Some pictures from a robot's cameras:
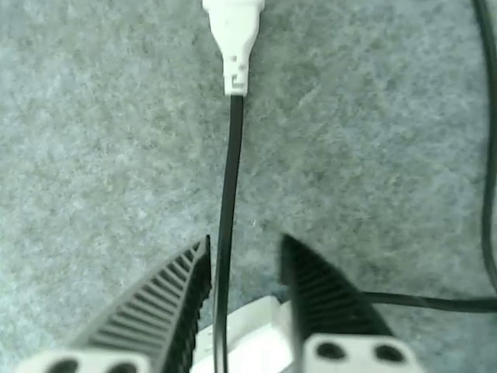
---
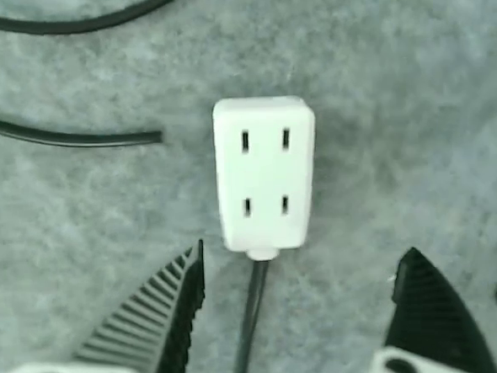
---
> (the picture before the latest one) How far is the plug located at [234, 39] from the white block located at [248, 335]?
about 0.116 m
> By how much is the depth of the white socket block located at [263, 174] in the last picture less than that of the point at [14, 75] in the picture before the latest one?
0.047 m
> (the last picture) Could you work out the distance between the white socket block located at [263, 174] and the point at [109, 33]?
about 0.067 m
